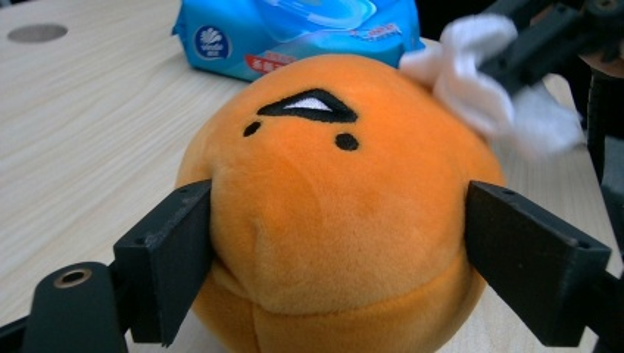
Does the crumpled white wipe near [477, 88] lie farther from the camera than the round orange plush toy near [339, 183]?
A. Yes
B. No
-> A
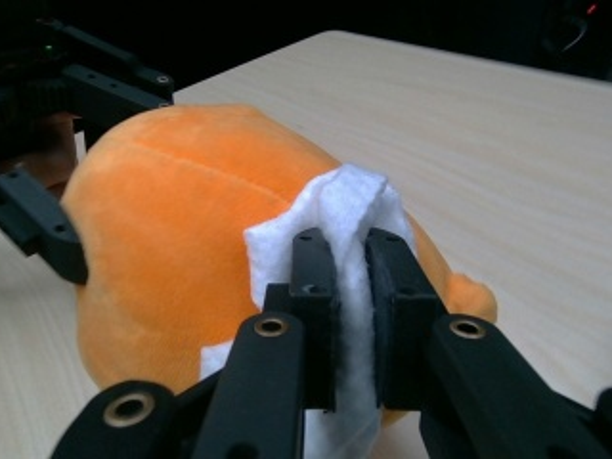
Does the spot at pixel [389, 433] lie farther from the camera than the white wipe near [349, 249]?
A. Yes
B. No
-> A
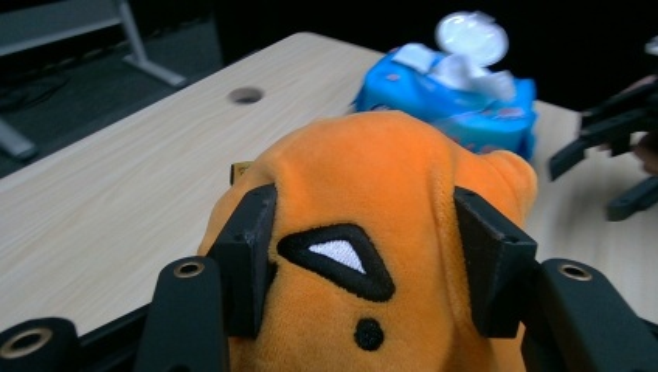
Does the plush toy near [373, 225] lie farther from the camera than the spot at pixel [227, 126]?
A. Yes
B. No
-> B
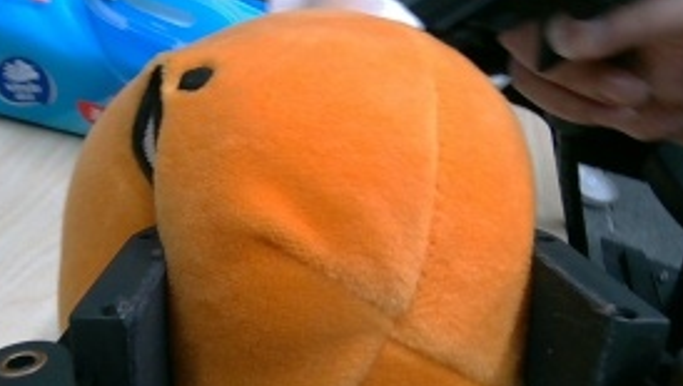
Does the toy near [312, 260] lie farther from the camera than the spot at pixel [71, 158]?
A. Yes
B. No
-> B
